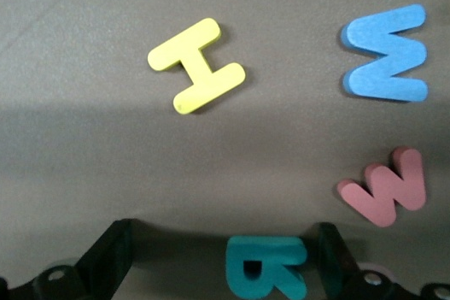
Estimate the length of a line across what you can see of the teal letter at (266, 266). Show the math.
True span: about 2.4 cm
Edges: (265, 296), (267, 237)
Apparent span = sqrt((267 - 265)^2 + (296 - 237)^2) = 59 px
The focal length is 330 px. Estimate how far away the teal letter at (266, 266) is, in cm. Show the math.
Distance from the camera = focal length * true span / apparent span = 330 * 2.4 / 59 = 13.4 cm
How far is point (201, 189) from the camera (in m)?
0.14
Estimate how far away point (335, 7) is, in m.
0.14
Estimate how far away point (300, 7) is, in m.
0.14
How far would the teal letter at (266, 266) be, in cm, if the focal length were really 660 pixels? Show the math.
Distance from the camera = focal length * true span / apparent span = 660 * 2.4 / 59 = 26.8 cm
